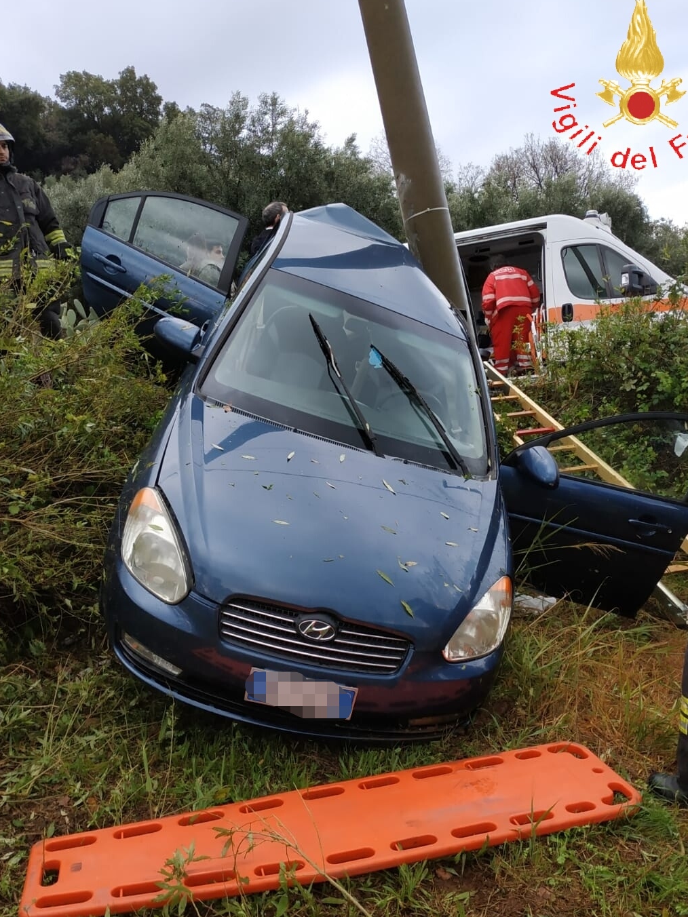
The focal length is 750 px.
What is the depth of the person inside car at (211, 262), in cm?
589.8
